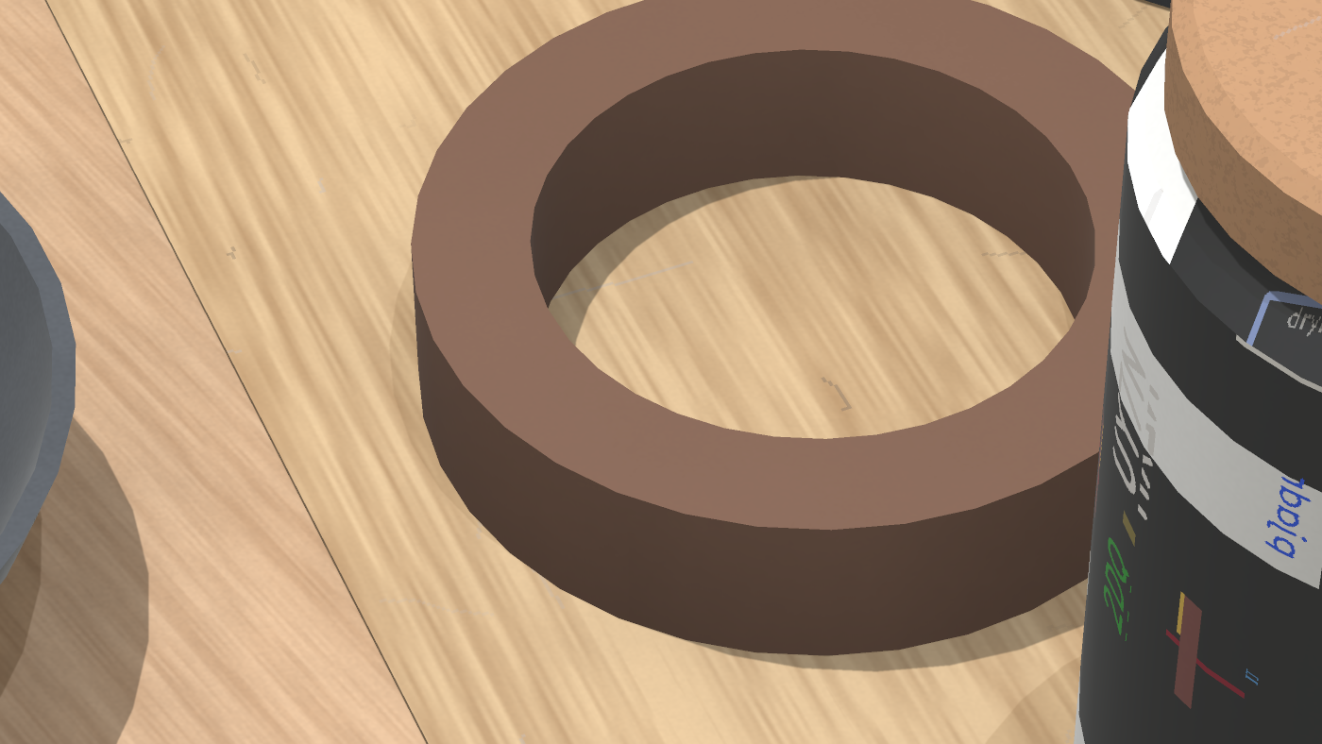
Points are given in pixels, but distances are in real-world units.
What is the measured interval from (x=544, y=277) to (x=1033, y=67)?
0.074 metres

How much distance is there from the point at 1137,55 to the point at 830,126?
54mm

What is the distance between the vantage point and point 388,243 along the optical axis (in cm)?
67.0

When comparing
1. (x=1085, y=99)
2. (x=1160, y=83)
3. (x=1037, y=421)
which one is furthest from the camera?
(x=1085, y=99)

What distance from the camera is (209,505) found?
2.084ft

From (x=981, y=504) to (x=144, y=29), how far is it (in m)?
0.170

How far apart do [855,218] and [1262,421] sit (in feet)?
0.682

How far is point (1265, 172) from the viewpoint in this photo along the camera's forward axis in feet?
1.493

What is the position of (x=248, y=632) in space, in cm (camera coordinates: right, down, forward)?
(-5.4, 3.4, 61.9)

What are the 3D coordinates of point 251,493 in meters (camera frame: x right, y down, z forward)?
(-0.055, 0.016, 0.637)

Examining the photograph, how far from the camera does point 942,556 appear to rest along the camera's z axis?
23.80 inches

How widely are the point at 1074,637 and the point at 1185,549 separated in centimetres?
12.5

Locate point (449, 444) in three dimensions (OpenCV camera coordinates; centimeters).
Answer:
(-2.8, 1.0, 63.1)

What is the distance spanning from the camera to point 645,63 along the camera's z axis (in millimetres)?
660

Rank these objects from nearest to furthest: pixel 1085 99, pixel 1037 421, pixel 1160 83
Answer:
pixel 1160 83, pixel 1037 421, pixel 1085 99

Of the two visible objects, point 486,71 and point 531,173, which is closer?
point 531,173

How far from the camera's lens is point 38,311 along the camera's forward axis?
23.92 inches

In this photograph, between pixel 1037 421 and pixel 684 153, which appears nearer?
pixel 1037 421

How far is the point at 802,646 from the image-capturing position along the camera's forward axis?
0.613 m

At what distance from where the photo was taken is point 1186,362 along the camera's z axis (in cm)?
47.6

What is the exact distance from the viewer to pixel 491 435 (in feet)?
2.019

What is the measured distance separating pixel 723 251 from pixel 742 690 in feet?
0.270
